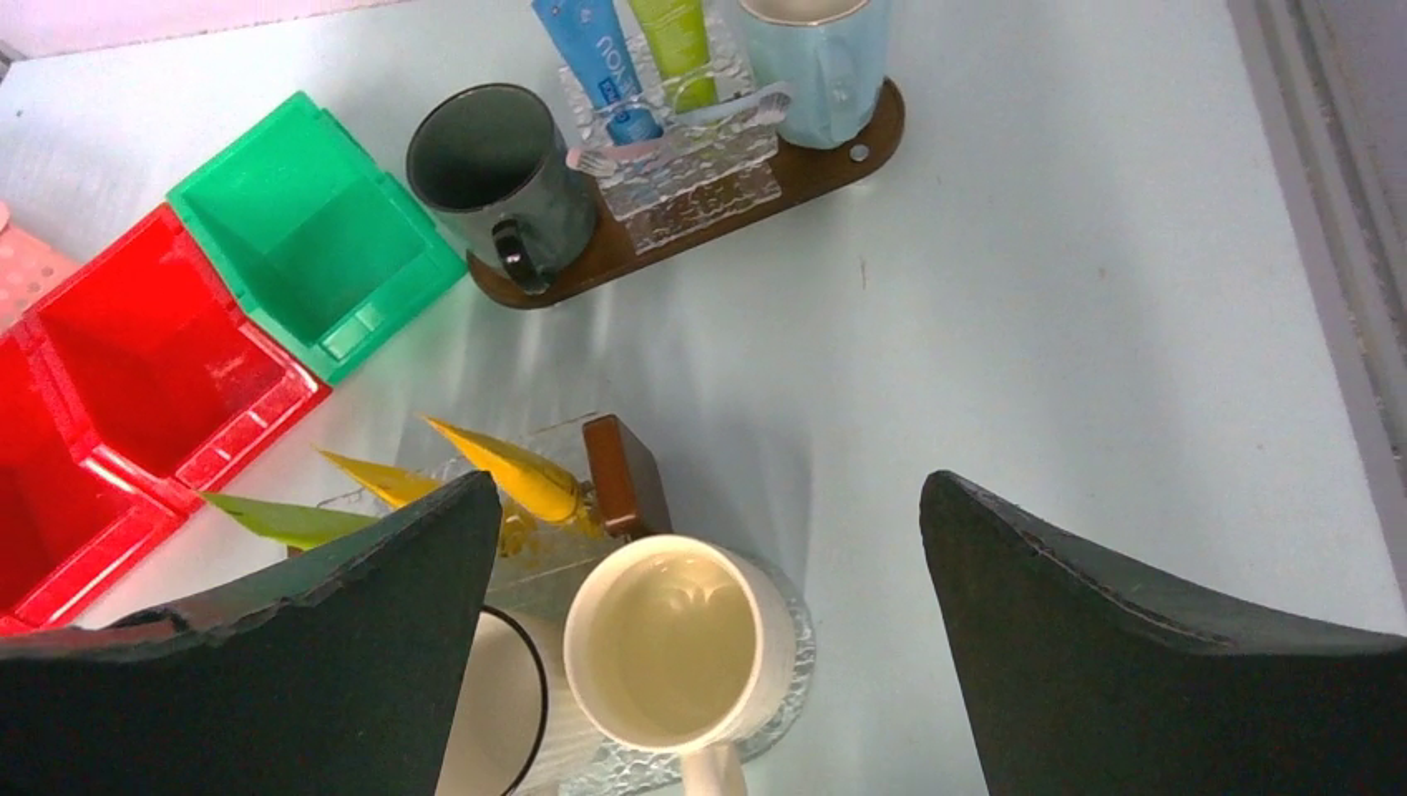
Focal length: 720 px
(1) Does the green bin measure less than 6 centimetres from side to side?
A) No
B) Yes
Solution: A)
